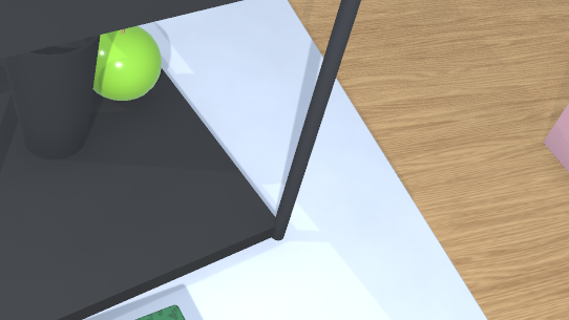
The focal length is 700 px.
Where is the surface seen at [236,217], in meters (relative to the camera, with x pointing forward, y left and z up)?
(0.529, 0.036, -0.043)

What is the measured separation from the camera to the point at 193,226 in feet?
1.692

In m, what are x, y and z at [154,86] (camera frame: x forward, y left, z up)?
(0.608, 0.114, 0.064)

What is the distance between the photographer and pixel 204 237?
1.676 feet

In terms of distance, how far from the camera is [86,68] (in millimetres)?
474

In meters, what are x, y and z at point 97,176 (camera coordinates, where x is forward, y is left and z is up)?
(0.528, 0.143, -0.013)

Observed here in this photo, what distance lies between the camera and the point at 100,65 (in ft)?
1.789

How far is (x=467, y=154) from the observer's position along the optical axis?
185.0 cm

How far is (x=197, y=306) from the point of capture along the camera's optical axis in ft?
1.600

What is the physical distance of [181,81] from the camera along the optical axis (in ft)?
2.099

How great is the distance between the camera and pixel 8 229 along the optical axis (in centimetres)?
48.2

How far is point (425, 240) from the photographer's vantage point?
0.569m
